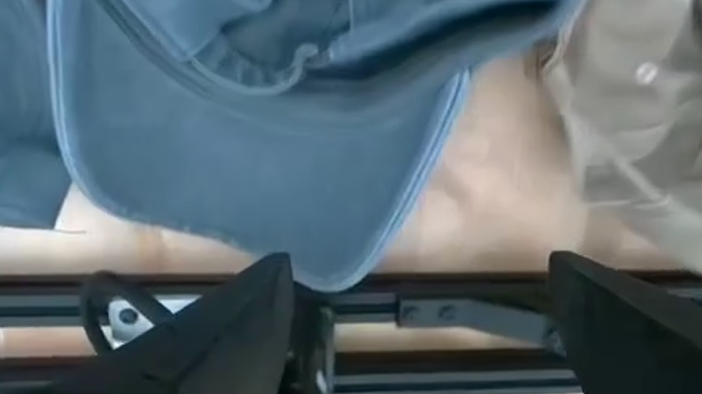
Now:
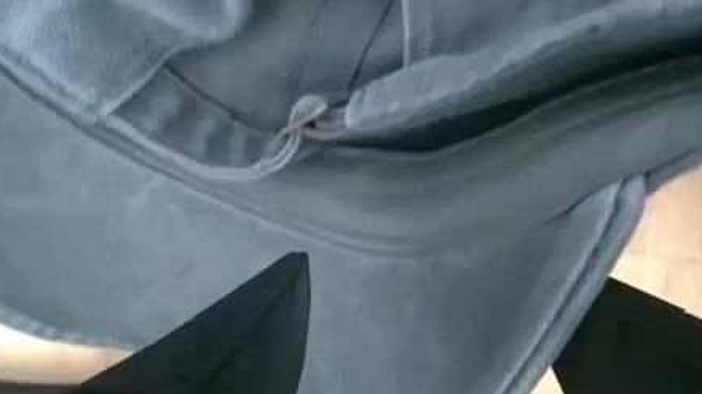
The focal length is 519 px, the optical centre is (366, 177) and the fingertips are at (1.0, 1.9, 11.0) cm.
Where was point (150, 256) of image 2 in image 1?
[196, 150]
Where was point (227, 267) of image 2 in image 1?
[244, 155]
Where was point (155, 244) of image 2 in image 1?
[201, 143]
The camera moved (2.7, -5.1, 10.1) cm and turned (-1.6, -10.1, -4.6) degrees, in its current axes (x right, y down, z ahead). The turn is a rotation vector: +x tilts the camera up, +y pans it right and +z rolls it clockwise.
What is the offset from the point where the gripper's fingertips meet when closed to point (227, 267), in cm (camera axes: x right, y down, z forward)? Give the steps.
Match in image 1: (244, 155)
Lens distortion: small
Without the rotation = (244, 155) rotated by (1.6, 10.1, 4.6) degrees = (340, 135)
Shift in y = 135 − 267 = -132 px
Pixels from centre = 135 − 177 = -42 px
Depth = (focal length × move down − pixels from centre × move ahead) / shift = (519 × (-5.1) − (-42) × 10.1) / (-132) = (-2646.9 − (-424.2)) / (-132) = -2222.7 / (-132) = 16.8 cm
Right of the camera = (x − centre x) × depth / focal length = (227 − 366) × 16.8 / 519 = -4.5 cm
Down from the camera = (y − centre y) × depth / focal length = (267 − 177) × 16.8 / 519 = 2.9 cm
Offset = (right, down, depth) − fingertips = (-4.5, 2.9, 16.8) − (1.0, 1.9, 11.0) = (-5.5, 1.0, 5.8) cm
Would the fingertips close on that exact spot? no
